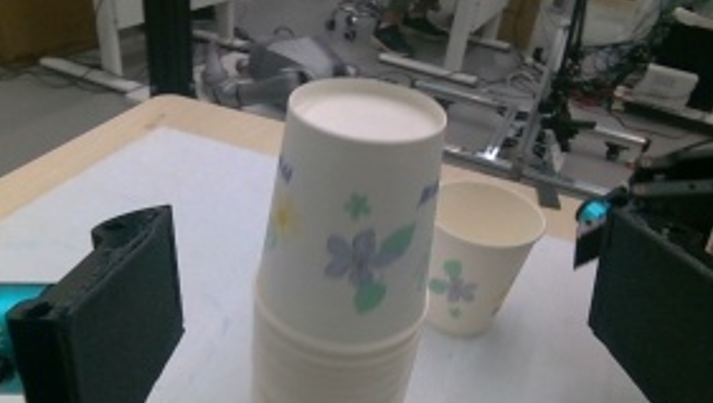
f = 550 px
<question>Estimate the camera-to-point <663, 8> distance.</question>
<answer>approximately 2.8 meters</answer>
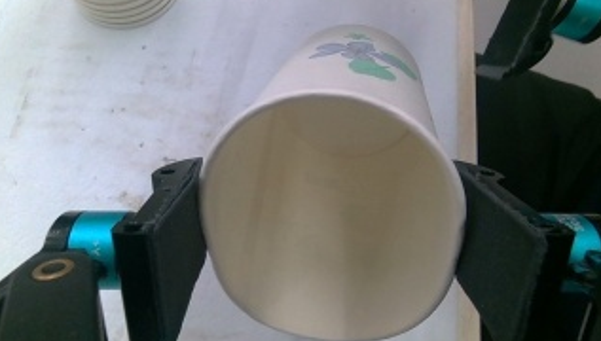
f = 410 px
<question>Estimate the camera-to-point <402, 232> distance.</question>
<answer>approximately 0.1 meters</answer>
